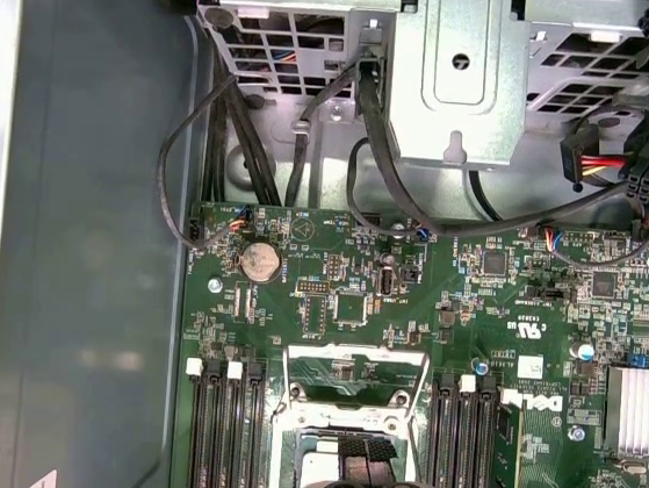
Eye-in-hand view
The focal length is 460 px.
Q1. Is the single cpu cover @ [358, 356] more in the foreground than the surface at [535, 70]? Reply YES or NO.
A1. NO

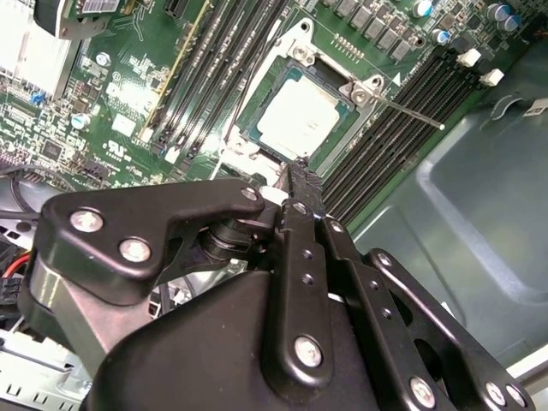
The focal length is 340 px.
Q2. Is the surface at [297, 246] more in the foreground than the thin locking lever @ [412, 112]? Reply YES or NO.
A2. YES

